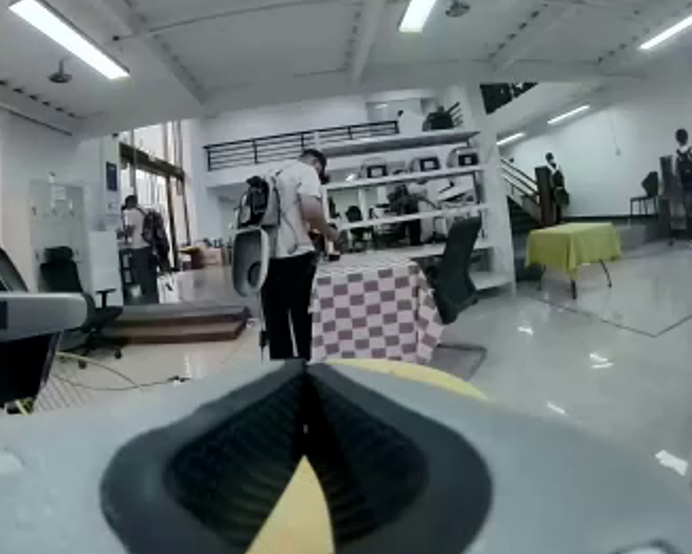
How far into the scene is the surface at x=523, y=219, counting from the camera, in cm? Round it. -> 524 centimetres
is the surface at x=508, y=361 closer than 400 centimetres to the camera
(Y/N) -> Y
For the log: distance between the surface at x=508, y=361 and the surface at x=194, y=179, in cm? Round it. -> 446 centimetres
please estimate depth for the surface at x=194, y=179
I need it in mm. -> 4288 millimetres
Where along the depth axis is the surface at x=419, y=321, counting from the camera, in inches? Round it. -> 77 inches
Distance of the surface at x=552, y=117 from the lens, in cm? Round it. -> 447 centimetres
